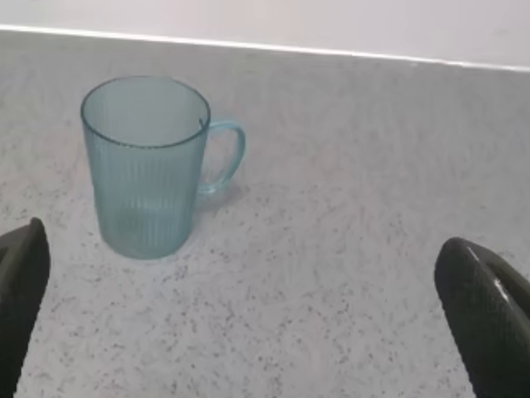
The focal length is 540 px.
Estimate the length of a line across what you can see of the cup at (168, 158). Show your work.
Real span: about 12.3 cm
Endpoints: (155, 77), (182, 245)
Span in the image = sqrt((182 - 155)^2 + (245 - 77)^2) = 170 px
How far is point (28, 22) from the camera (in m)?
0.632
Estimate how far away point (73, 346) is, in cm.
35.2
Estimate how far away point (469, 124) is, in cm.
56.9
